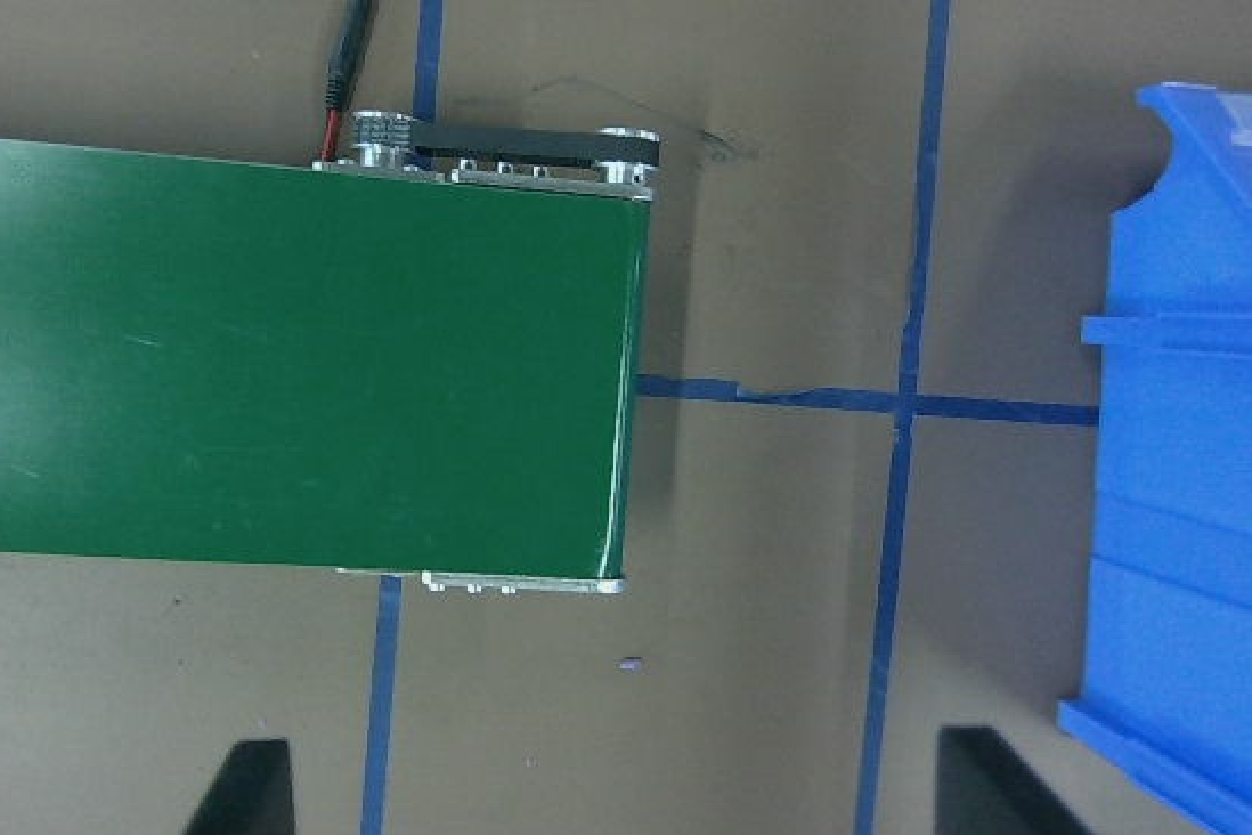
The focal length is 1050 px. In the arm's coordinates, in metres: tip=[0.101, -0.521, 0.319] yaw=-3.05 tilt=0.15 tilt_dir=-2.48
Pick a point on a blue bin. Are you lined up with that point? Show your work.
Blue bin: pixel (1164, 706)
Going straight down, the gripper lands at: (477, 511)
Error right in the picture ≈ 0.305 m
Error up in the picture ≈ -0.100 m
Picture right, in the arm's axes = (cos(yaw), sin(yaw)) = (cos(-3.05), sin(-3.05)) = (-0.996, -0.091)
Picture up, in the arm's axes = (-sin(yaw), cos(yaw)) = (0.091, -0.996)
Move = error right × picture right + error up × picture up = 0.305 × (-0.996, -0.091) + (-0.100) × (0.091, -0.996) = (-0.313, 0.072) m
Goal = tip + move = (0.101, -0.521) + (-0.313, 0.072) = (-0.212, -0.449) m
Length of the move = √((-0.313)² + 0.072²) = 0.321 m
Lined up (within 0.02 m)? 0.321 ≥ 0.02, so no
